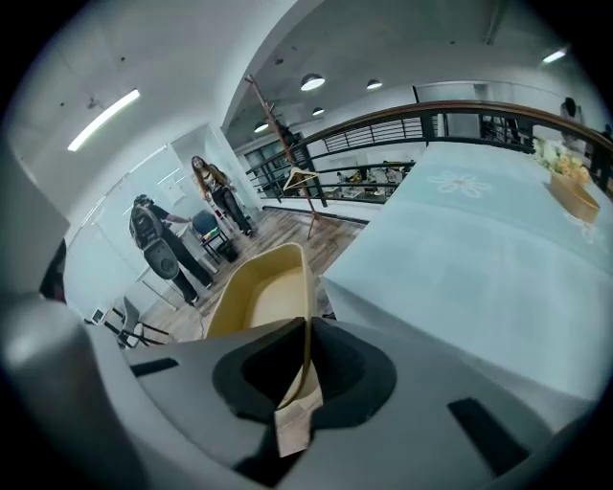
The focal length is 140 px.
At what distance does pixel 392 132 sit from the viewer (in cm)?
467.8

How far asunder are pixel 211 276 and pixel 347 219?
2092 millimetres

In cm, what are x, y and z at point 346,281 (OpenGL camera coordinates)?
(4.8, -4.6, -18.7)

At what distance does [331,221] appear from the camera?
174.4cm

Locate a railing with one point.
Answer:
(384, 129)

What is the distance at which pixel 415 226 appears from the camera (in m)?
0.206

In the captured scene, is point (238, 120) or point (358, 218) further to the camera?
point (238, 120)

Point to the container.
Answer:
[257,292]

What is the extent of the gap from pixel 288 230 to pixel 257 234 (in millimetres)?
674

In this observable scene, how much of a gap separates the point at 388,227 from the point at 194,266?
2148 mm

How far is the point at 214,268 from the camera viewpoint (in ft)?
6.236

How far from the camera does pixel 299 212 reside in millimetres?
2328

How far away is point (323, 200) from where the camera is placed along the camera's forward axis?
6.138 ft

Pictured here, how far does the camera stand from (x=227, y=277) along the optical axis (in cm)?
173.4

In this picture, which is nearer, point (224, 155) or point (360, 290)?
point (360, 290)

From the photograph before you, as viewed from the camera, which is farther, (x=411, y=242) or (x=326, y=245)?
(x=326, y=245)

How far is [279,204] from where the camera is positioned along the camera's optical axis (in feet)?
9.433

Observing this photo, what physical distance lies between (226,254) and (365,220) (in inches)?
72.16

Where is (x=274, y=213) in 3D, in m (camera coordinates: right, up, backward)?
(-0.700, 0.665, -2.782)
